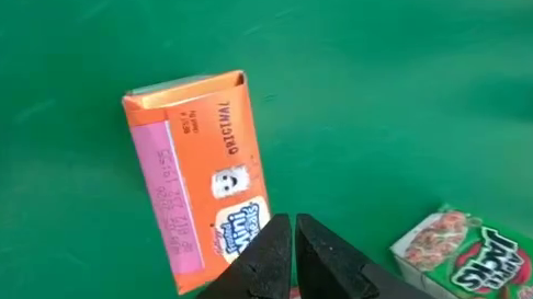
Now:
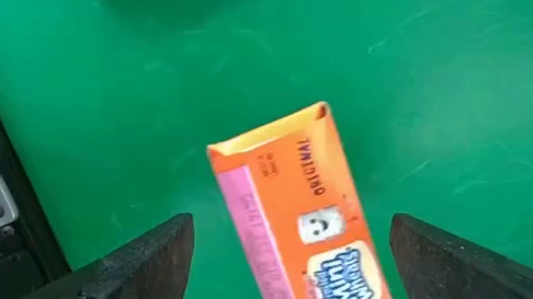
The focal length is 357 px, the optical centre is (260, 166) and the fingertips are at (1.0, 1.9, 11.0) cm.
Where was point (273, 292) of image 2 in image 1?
[179, 246]
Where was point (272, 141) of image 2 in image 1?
[195, 100]
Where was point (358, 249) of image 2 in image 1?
[257, 203]
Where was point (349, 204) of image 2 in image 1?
[254, 164]
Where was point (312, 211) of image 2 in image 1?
[225, 169]
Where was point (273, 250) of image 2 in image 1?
[185, 204]
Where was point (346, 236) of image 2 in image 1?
[250, 191]
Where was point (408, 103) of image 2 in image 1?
[269, 87]
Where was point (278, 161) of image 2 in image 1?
[199, 119]
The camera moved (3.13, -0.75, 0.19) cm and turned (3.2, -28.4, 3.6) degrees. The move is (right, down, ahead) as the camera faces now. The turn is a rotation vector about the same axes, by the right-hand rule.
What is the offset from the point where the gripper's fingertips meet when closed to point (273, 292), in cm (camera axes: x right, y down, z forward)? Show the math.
Match in image 1: (179, 246)
Lens distortion: small
Corrected for the turn = (179, 246) rotated by (-3.2, 28.4, -3.6) degrees = (366, 268)
Parallax in x = 366 - 273 = 93 px
Pixels from centre = 366 - 260 = 106 px
Depth = (focal length * move right - pixels from centre * move ahead) / parallax = (357 * 3.13 - 106 * 0.19) / 93 = (1117.41 - 20.14) / 93 = 1097.27 / 93 = 11.8 cm
Right of the camera = (x - centre x) * depth / focal length = (273 - 260) * 11.8 / 357 = 0.4 cm
Down from the camera = (y - centre y) * depth / focal length = (292 - 166) * 11.8 / 357 = 4.2 cm
From the fingertips = (right, down, depth) - fingertips = (0.4, 4.2, 11.8) - (1.0, 1.9, 11.0) = (-0.6, 2.3, 0.8) cm
Would the fingertips close on that exact spot? no
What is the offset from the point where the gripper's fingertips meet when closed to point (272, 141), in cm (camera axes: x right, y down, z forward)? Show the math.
Match in image 1: (195, 100)
Lens distortion: small
Corrected for the turn = (195, 100) rotated by (-3.2, 28.4, -3.6) degrees = (373, 118)
Parallax in x = 373 - 272 = 101 px
Pixels from centre = 373 - 260 = 113 px
Depth = (focal length * move right - pixels from centre * move ahead) / parallax = (357 * 3.13 - 113 * 0.19) / 101 = (1117.41 - 21.47) / 101 = 1095.94 / 101 = 10.9 cm
Right of the camera = (x - centre x) * depth / focal length = (272 - 260) * 10.9 / 357 = 0.4 cm
Down from the camera = (y - centre y) * depth / focal length = (141 - 166) * 10.9 / 357 = -0.8 cm
From the fingertips = (right, down, depth) - fingertips = (0.4, -0.8, 10.9) - (1.0, 1.9, 11.0) = (-0.6, -2.7, -0.1) cm
Would the fingertips close on that exact spot? no
